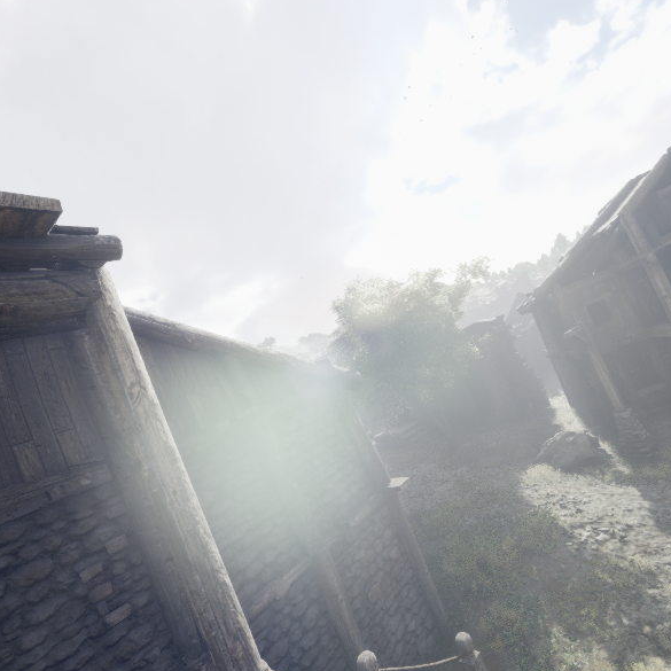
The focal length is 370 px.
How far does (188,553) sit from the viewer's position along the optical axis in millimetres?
4002

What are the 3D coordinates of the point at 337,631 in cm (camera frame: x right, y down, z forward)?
(5, 553, 686)

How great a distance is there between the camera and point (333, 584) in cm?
702

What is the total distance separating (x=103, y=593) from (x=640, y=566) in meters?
10.5

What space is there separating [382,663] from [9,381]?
27.2 feet

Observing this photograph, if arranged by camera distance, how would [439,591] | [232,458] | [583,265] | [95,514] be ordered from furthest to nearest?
[583,265]
[439,591]
[232,458]
[95,514]

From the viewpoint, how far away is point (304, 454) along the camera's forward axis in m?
7.96

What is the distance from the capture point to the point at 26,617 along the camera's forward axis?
4.59m

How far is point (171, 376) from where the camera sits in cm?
685

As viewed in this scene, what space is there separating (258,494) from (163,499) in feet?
10.6

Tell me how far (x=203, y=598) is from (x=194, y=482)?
269 centimetres

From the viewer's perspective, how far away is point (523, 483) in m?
13.8

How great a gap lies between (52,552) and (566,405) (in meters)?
26.1

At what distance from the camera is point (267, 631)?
6182 mm

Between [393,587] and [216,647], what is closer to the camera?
[216,647]

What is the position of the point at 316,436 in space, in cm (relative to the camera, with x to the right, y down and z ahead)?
(-44, 230, 833)

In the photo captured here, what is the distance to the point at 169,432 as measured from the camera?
4376 mm

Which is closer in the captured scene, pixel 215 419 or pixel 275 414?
pixel 215 419

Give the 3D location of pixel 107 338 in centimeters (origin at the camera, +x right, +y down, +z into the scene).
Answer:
(-264, 5, 432)

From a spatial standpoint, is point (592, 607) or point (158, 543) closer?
point (158, 543)

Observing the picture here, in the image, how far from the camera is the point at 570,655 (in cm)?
693

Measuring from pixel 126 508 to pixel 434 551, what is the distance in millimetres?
9545

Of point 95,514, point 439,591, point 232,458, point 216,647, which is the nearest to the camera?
point 216,647
